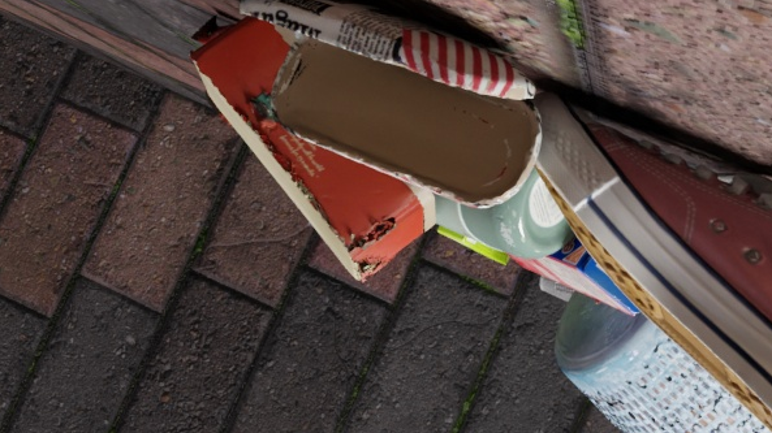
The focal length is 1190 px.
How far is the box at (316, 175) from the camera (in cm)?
74.3
